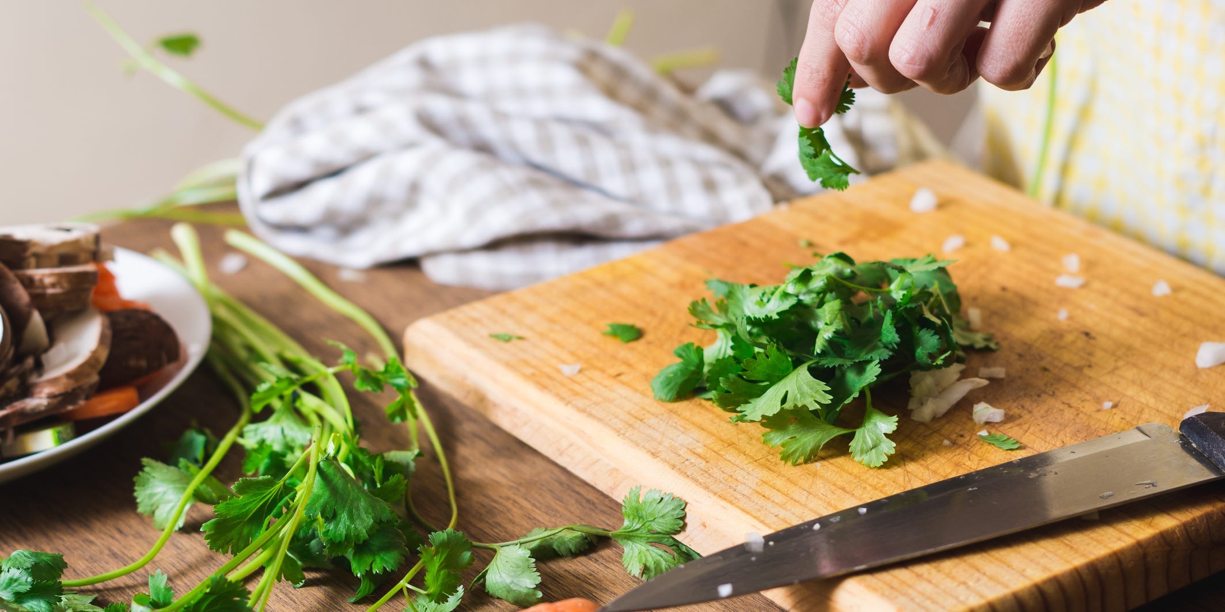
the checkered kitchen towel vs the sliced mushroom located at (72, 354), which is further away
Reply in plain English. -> In this photo, of the checkered kitchen towel and the sliced mushroom located at (72, 354), the more distant one is the checkered kitchen towel.
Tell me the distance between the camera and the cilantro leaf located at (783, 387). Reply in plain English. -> The camera is separated from the cilantro leaf located at (783, 387) by 54.1 cm.
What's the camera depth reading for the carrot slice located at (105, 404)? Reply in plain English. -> The carrot slice located at (105, 404) lies at roughly 57.9 cm from the camera.
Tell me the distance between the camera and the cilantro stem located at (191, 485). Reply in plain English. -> The camera sees the cilantro stem located at (191, 485) at a depth of 54.7 cm.
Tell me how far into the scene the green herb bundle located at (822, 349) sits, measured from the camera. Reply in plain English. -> Measured from the camera, the green herb bundle located at (822, 349) is 54.9 cm away.
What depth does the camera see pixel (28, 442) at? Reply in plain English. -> The range from the camera to pixel (28, 442) is 55.5 cm.
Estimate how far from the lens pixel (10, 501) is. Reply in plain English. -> Looking through the camera, pixel (10, 501) is about 57.6 cm away.
